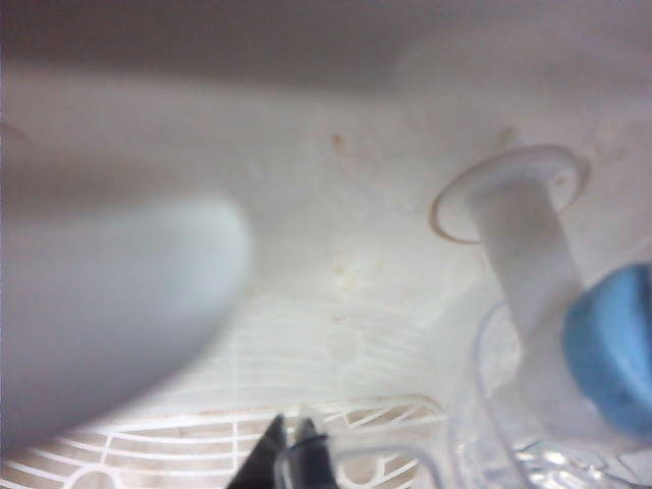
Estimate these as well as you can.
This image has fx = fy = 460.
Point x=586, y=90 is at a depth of 0.085 meters.
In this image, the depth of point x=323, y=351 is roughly 0.175 meters.
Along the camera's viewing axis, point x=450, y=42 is 0.073 meters out.
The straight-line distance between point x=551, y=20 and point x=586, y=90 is 0.020 meters.
